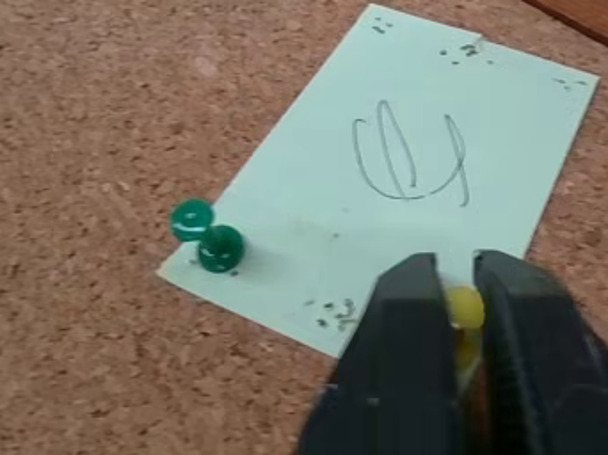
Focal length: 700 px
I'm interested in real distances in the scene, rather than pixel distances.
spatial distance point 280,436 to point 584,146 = 75 millimetres.
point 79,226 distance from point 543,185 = 78 millimetres.
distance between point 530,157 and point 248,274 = 54 millimetres.
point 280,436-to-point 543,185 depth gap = 23 millimetres.
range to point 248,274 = 112 millimetres.
